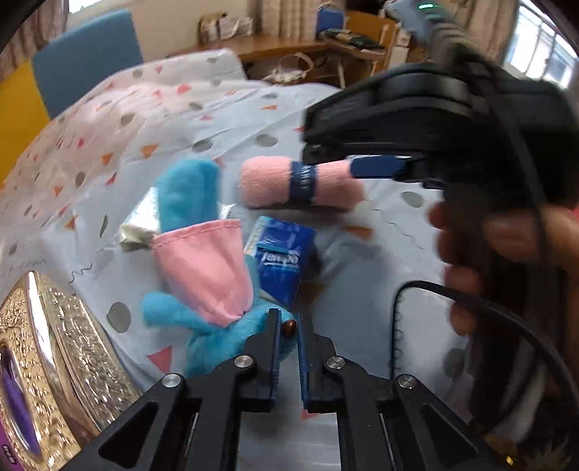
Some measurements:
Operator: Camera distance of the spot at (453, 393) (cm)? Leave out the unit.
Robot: 13.5
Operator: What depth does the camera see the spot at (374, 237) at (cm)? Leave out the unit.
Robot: 23.0
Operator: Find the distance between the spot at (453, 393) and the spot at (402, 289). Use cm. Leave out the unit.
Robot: 11.9
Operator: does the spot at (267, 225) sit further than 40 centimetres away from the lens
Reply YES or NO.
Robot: NO
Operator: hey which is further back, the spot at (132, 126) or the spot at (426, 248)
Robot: spot at (132, 126)
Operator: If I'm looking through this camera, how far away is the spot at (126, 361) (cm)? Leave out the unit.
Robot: 14.3
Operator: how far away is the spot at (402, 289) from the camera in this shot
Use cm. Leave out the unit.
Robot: 19.3
